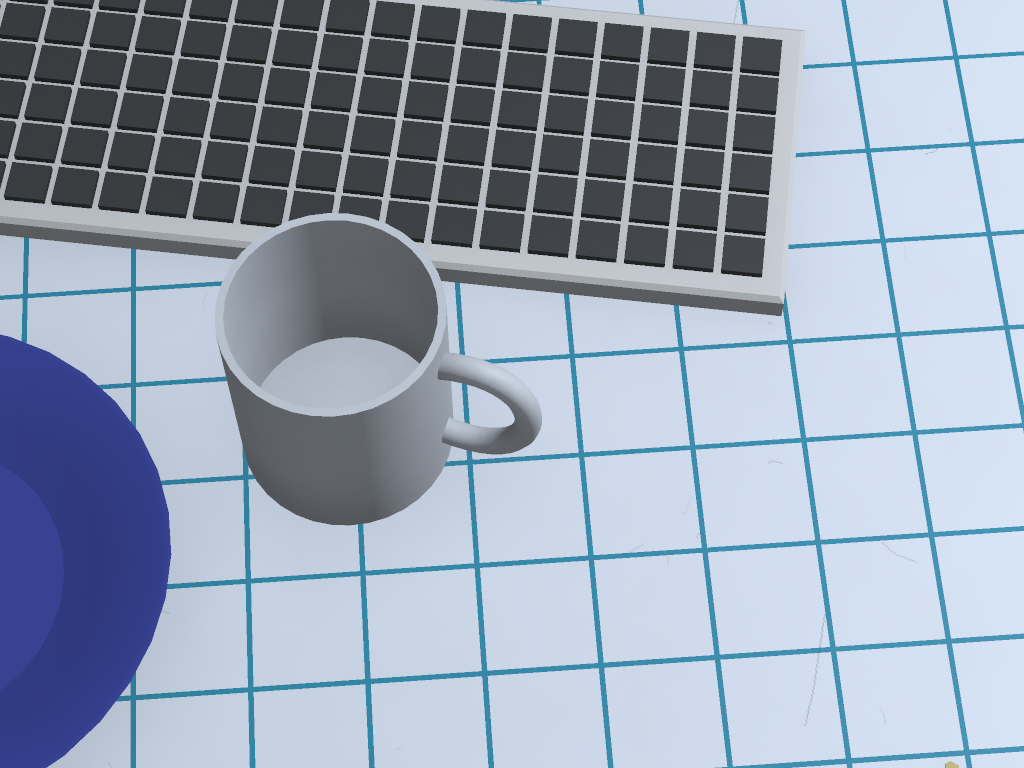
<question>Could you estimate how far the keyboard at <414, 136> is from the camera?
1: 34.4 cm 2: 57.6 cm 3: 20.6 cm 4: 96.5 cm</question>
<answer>4</answer>
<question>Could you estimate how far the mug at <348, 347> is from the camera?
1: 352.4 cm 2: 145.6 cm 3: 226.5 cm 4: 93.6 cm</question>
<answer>4</answer>
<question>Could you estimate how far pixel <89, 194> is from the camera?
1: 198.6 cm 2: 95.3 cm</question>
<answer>2</answer>
